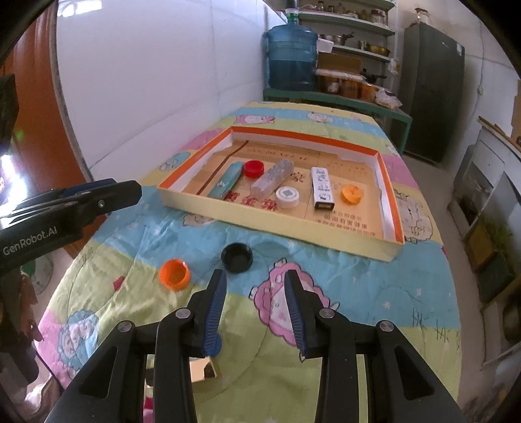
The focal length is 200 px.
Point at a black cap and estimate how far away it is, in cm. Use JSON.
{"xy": [236, 256], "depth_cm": 19.2}
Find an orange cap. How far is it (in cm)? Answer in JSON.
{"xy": [174, 273], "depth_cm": 18.5}
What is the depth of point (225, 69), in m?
0.497
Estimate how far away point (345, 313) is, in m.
0.154
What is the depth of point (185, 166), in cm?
28.2
